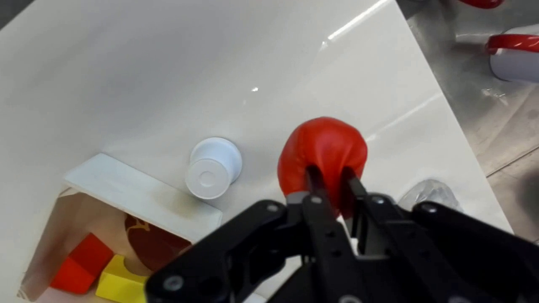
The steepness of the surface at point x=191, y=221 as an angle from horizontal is 89 deg.
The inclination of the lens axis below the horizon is 73 deg.
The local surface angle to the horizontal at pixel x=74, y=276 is 9 deg.
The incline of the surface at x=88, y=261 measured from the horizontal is 90 deg.
